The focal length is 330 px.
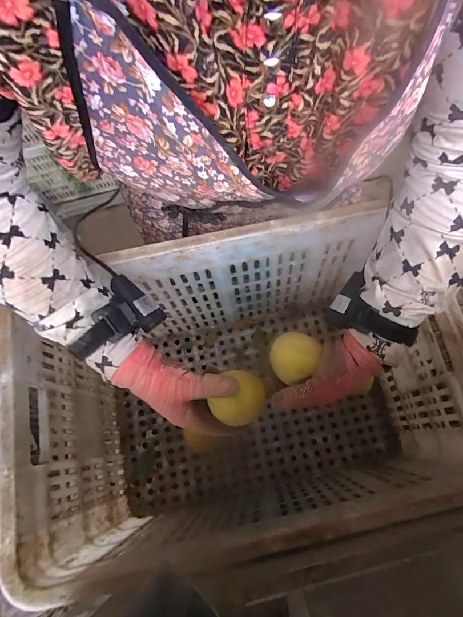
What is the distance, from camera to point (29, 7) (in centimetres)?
16.9

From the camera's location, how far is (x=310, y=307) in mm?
663

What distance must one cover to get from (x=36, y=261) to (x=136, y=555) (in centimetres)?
32.5

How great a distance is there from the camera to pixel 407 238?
0.31m

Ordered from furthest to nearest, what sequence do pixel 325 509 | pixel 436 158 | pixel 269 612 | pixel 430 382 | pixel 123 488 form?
pixel 123 488, pixel 430 382, pixel 325 509, pixel 436 158, pixel 269 612

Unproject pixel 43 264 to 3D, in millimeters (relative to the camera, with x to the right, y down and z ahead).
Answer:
(-164, -35, 316)

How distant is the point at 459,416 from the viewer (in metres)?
0.36

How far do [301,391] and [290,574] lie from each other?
170mm

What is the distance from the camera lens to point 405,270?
309 millimetres

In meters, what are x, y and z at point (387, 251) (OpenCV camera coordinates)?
(0.160, -0.055, 0.329)

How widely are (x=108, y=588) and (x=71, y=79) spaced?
406mm

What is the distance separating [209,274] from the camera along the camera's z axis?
1.619ft

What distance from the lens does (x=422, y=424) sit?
450mm

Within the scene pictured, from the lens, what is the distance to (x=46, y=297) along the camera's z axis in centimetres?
31.7

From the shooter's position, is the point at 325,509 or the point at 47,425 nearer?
the point at 325,509

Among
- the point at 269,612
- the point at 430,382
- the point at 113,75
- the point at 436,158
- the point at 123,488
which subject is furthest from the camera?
the point at 123,488

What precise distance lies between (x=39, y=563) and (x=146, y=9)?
0.47 m

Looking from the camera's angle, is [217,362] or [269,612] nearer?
[269,612]

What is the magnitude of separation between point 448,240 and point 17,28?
0.32m

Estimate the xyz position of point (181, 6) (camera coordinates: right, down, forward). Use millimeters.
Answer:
(-20, -131, 165)

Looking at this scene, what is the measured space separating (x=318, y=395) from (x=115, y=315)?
23.3cm

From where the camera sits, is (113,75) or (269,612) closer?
(113,75)

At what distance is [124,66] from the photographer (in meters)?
0.19
